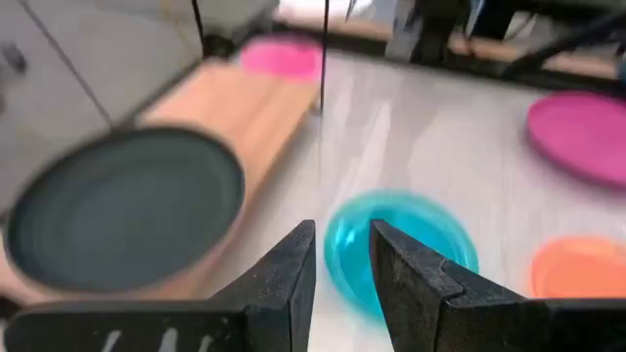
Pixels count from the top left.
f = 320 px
depth of the spot at (273, 124) relative to the cyan plate at (431, 233), how much more
No need to be exact. Don't use digits.
Answer:
six centimetres
Is the spot at (519, 140) more than 20 centimetres from where the picture was taken?
Answer:
yes
Would the spot at (282, 116) be farther from the viewpoint than the spot at (129, 85)?
Answer:
no
Determine whether the spot at (178, 131) is positioned at a distance of less than 58 centimetres from the camera.
Answer:
yes
How much distance separates the camera from the spot at (138, 94)? No need to be exact. Don't use digits.
Answer:
one hundred ninety-seven centimetres
what's the real distance the spot at (178, 131) to the cyan plate at (431, 233)
No need to be exact. Don't use digits.
Answer:
thirty-one centimetres
Estimate how far from the lens the spot at (451, 220) is. No need to be exact. Don't use digits.
Answer:
thirty-seven centimetres
Any idea how far the spot at (451, 220) is from the spot at (282, 116)? No need to be exact. Don't use digits.
Answer:
twenty-five centimetres
